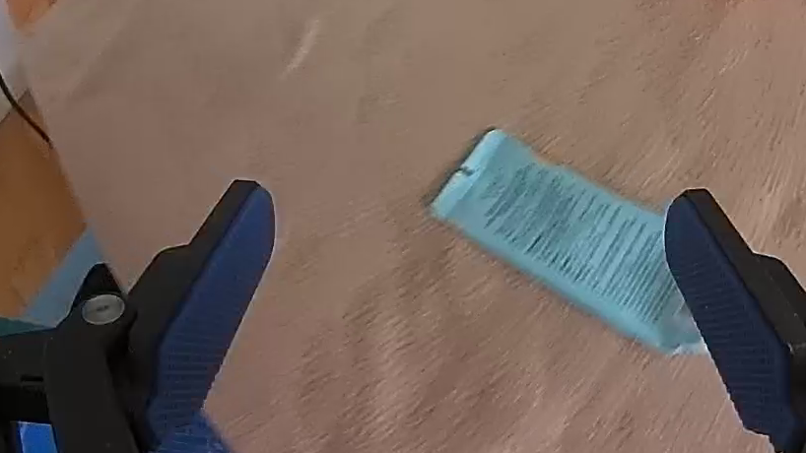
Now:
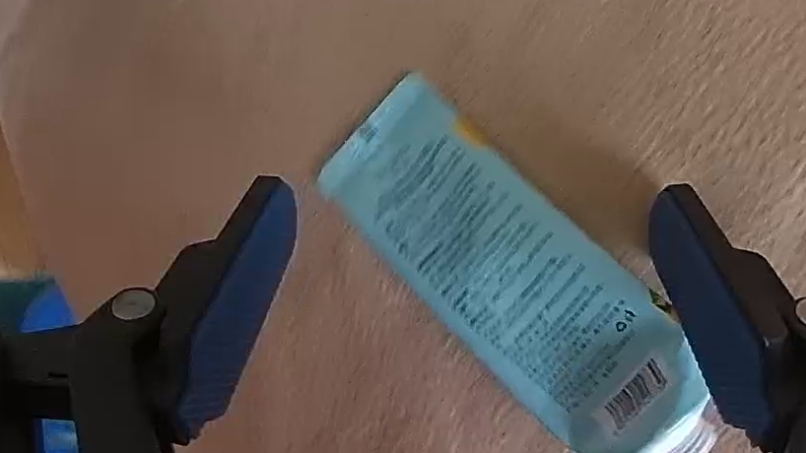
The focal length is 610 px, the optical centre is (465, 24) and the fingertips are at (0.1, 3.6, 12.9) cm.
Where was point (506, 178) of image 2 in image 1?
[582, 182]
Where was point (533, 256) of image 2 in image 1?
[611, 223]
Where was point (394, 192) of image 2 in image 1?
[498, 206]
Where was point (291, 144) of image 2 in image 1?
[405, 182]
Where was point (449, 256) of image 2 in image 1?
[551, 238]
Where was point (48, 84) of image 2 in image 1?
[132, 130]
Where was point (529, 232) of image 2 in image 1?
[605, 210]
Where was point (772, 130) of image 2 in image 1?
[748, 159]
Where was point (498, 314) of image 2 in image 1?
[594, 267]
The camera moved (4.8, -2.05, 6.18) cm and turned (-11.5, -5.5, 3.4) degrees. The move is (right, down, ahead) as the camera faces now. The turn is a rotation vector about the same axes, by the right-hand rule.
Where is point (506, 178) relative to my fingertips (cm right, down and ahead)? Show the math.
In image 1: (582, 182)
Lens distortion: small
Corrected for the turn = (582, 182) rotated by (11.5, 5.5, -3.4) degrees = (645, 50)
Parallax in x = 645 - 506 = 139 px
Pixels from centre = 645 - 465 = 180 px
Depth = (focal length · move right - pixels from centre · move ahead) / parallax = (610 · 4.8 - 180 · 6.18) / 139 = (2928 - 1112.4) / 139 = 1815.6 / 139 = 13.1 cm
Right of the camera = (x - centre x) · depth / focal length = (506 - 465) · 13.1 / 610 = 0.9 cm
Down from the camera = (y - centre y) · depth / focal length = (178 - 24) · 13.1 / 610 = 3.3 cm
From the fingertips = (right, down, depth) - fingertips = (0.9, 3.3, 13.1) - (0.1, 3.6, 12.9) = (0.8, -0.3, 0.2) cm
Would the fingertips close on that exact spot? yes
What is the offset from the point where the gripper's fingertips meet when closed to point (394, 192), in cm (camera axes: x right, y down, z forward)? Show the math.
In image 1: (498, 206)
Lens distortion: small
Corrected for the turn = (498, 206) rotated by (11.5, 5.5, -3.4) degrees = (562, 76)
Parallax in x = 562 - 394 = 168 px
Pixels from centre = 562 - 465 = 97 px
Depth = (focal length · move right - pixels from centre · move ahead) / parallax = (610 · 4.8 - 97 · 6.18) / 168 = (2928 - 599.46) / 168 = 2328.54 / 168 = 13.9 cm
Right of the camera ≈ -1.7 cm
Down from the camera ≈ 4.0 cm
From the fingertips = (right, down, depth) - fingertips = (-1.7, 4.0, 13.9) - (0.1, 3.6, 12.9) = (-1.8, 0.4, 1.0) cm
Would the fingertips close on that exact spot? maybe
